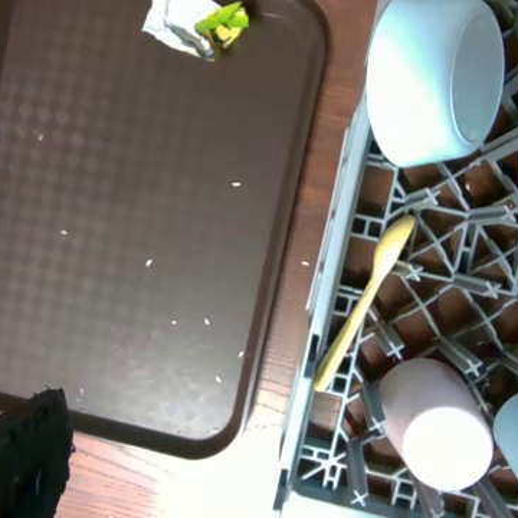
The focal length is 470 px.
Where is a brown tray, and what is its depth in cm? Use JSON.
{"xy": [137, 148], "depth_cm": 41.3}
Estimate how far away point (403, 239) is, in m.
0.359
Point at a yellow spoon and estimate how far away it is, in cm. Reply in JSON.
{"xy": [392, 242], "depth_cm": 36.3}
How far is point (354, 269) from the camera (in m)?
0.401
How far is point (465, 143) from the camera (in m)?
0.305
